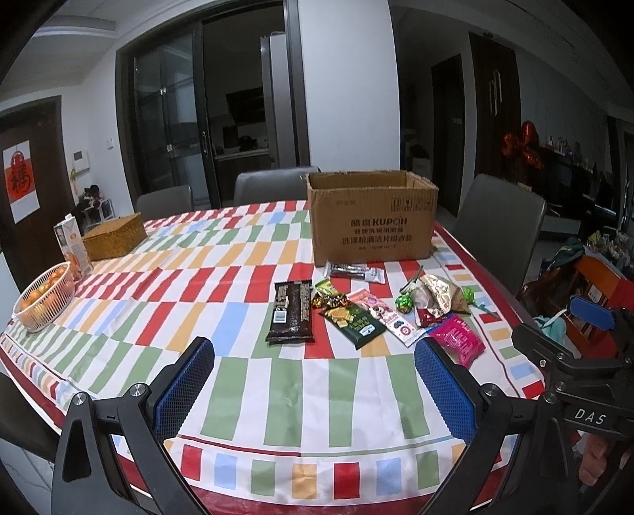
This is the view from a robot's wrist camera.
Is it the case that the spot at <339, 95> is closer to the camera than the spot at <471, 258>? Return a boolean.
false

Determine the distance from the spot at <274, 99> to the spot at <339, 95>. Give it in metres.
Close to 0.51 m.

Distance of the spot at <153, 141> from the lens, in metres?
Around 1.46 m.

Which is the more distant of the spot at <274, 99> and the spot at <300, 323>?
The spot at <274, 99>, it's more distant.

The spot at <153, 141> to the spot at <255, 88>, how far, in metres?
Estimated: 2.14 m.

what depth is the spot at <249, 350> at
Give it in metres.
Looks like 0.30 m.

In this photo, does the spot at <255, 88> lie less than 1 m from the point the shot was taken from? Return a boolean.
false

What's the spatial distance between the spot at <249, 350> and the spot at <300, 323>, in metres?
Best guess: 0.08 m.

